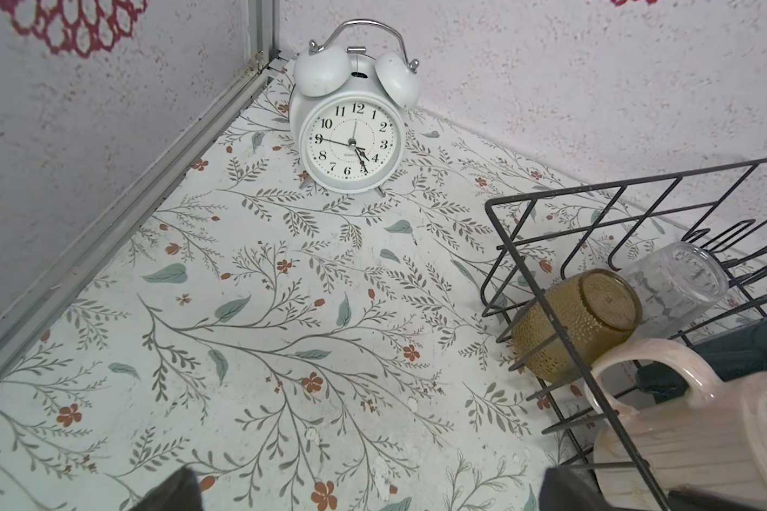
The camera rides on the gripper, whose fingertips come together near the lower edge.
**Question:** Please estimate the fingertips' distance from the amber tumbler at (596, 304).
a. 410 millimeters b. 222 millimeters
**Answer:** b

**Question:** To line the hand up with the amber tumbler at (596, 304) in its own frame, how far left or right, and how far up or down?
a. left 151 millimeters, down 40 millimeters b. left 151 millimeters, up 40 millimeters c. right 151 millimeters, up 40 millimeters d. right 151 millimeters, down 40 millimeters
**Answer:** d

